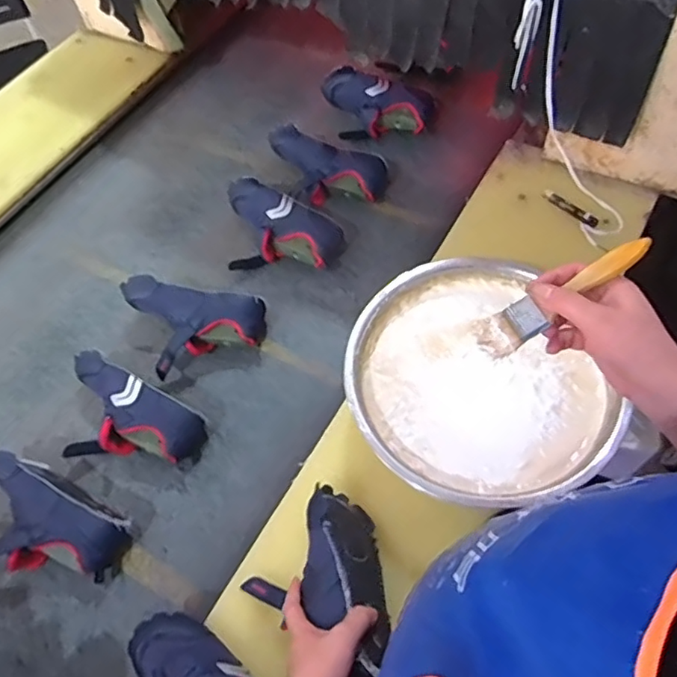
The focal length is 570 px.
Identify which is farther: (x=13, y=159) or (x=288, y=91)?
(x=288, y=91)

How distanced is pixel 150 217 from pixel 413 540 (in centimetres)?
78.0

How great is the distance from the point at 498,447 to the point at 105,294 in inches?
27.84

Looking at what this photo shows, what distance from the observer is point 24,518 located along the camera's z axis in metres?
0.75

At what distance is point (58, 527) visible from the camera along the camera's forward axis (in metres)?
0.74

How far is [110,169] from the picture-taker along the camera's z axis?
1189 mm

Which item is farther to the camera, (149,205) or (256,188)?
(149,205)

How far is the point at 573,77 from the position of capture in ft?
2.81

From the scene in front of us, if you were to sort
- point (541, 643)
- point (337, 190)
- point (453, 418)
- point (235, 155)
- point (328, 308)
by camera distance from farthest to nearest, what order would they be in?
point (235, 155) > point (337, 190) > point (328, 308) > point (453, 418) > point (541, 643)

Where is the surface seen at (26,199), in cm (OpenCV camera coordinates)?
(-62.4, -27.9, 114.7)

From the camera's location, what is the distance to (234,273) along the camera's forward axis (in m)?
1.00

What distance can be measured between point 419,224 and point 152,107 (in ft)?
2.27

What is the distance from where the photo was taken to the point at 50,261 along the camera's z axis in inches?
41.24

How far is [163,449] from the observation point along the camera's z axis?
0.80 m

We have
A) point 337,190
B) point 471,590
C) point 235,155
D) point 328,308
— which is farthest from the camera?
point 235,155

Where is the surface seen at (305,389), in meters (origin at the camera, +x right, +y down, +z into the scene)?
(-0.049, 0.077, 0.864)

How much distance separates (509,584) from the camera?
0.27m

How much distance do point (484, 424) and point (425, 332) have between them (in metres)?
0.15

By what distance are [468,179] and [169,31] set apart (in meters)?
0.69

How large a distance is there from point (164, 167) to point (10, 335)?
458mm

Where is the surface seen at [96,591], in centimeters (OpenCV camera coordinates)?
(-31.7, 33.1, 75.2)

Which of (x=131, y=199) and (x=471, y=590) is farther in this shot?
(x=131, y=199)

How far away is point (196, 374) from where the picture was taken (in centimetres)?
91.6
